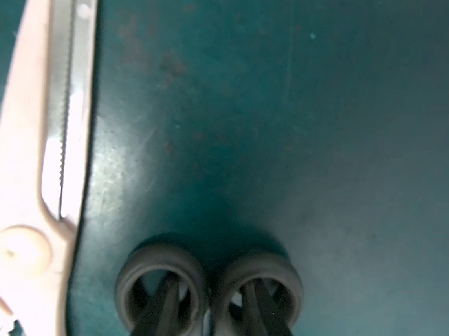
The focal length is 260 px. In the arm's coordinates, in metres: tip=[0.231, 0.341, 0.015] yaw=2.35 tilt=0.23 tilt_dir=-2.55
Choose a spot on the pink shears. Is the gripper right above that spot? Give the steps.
Pink shears: pixel (31, 142)
Where the gripper would land: (210, 299)
Offset right in the picture ≈ -0.054 m
Offset up in the picture ≈ 0.053 m
Picture right, in the arm's axes = (cos(yaw), sin(yaw)) = (cos(2.35), sin(2.35)) = (-0.703, 0.711)
Picture up, in the arm's axes = (-sin(yaw), cos(yaw)) = (-0.711, -0.703)
Move = offset right · picture right + offset up · picture up = -0.054 · (-0.703, 0.711) + 0.053 · (-0.711, -0.703) = (0.000, -0.076) m
New position = tip + move = (0.231, 0.341) + (0.000, -0.076) = (0.231, 0.265) m
Length of the move = √(0.000² + (-0.076)²) = 0.076 m
Lined up (within 0.02 m)? 0.076 ≥ 0.02, so no
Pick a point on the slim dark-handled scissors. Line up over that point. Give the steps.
Slim dark-handled scissors: pixel (161, 249)
Where the gripper would land: (210, 299)
Offset right in the picture ≈ -0.017 m
Offset up in the picture ≈ 0.018 m
Picture right, in the arm's axes = (cos(yaw), sin(yaw)) = (cos(2.35), sin(2.35)) = (-0.703, 0.711)
Picture up, in the arm's axes = (-sin(yaw), cos(yaw)) = (-0.711, -0.703)
Move = offset right · picture right + offset up · picture up = -0.017 · (-0.703, 0.711) + 0.018 · (-0.711, -0.703) = (-0.001, -0.025) m
New position = tip + move = (0.231, 0.341) + (-0.001, -0.025) = (0.230, 0.316) m
Length of the move = √((-0.001)² + (-0.025)²) = 0.025 m
Lined up to begin with (within 0.02 m)? 0.025 ≥ 0.02, so no
